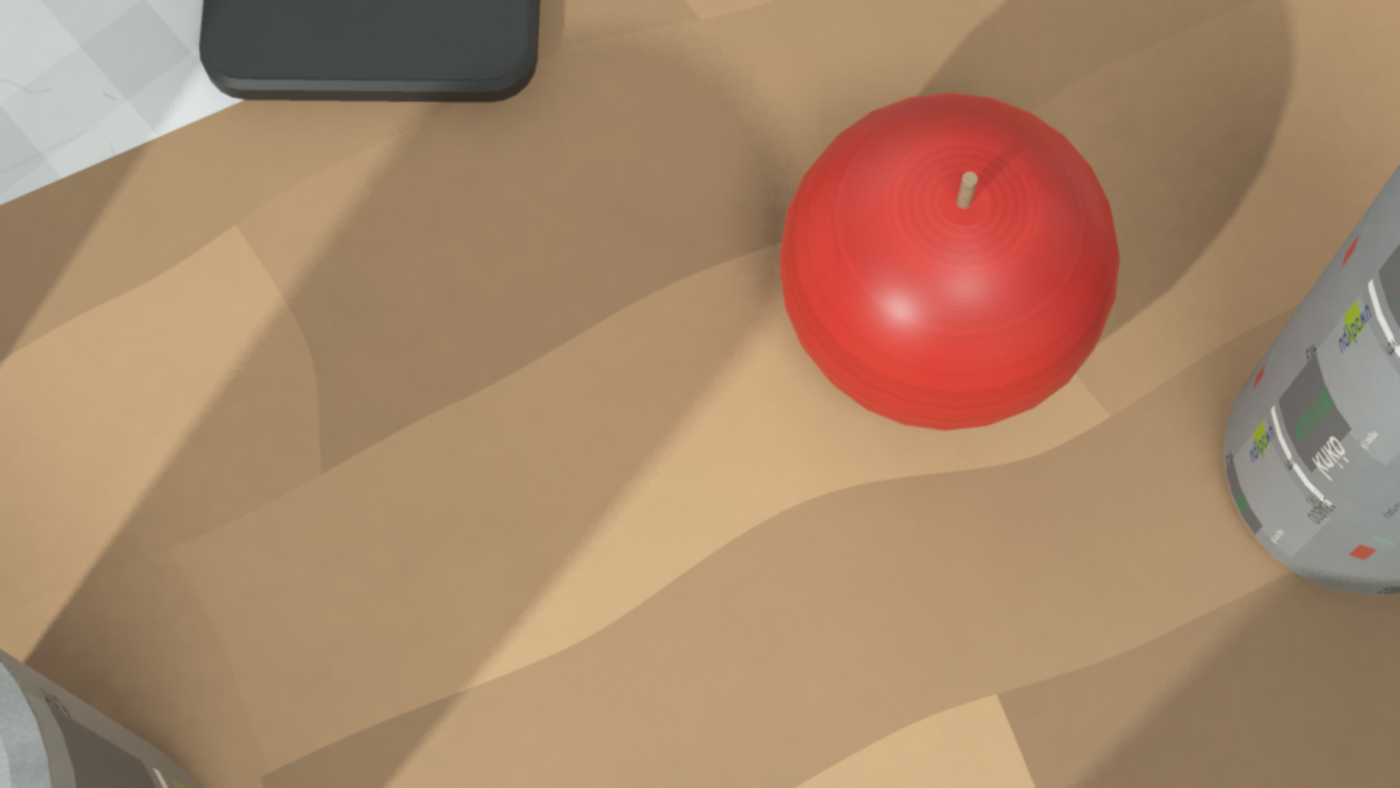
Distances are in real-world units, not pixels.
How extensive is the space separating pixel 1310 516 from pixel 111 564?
22.4cm

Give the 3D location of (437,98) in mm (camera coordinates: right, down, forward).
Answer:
(-54, -60, 452)

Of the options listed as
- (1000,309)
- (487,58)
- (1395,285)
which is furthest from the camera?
(487,58)

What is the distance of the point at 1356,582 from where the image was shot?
409 mm

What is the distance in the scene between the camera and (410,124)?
45.4 cm

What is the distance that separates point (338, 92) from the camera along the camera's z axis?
45.0 centimetres

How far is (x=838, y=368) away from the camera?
0.401m

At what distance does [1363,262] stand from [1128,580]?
0.353 feet

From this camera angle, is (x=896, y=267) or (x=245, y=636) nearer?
(x=896, y=267)

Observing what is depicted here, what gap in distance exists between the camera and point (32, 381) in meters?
0.438

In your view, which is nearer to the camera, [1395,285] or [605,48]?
[1395,285]

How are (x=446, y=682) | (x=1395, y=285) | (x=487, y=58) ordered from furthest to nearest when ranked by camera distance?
(x=487, y=58) > (x=446, y=682) > (x=1395, y=285)

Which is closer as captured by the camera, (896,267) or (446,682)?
(896,267)

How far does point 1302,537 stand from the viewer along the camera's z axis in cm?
40.2

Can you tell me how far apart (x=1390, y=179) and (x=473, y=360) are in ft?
0.605

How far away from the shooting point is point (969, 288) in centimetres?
38.3

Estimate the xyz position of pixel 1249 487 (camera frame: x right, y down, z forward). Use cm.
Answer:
(10.2, 1.7, 41.1)

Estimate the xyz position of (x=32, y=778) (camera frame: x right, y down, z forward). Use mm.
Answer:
(-89, 51, 294)

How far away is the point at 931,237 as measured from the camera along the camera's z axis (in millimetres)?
384

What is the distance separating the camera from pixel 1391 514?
37.0 cm

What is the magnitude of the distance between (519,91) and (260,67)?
0.172 ft

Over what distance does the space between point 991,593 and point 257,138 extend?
6.87 inches

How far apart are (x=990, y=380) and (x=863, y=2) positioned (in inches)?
4.22
